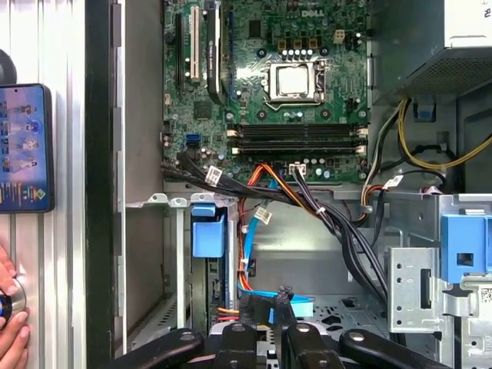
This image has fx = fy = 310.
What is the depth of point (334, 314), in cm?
34.6
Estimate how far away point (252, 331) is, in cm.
11.1
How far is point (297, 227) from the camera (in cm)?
38.2
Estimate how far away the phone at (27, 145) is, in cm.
40.0
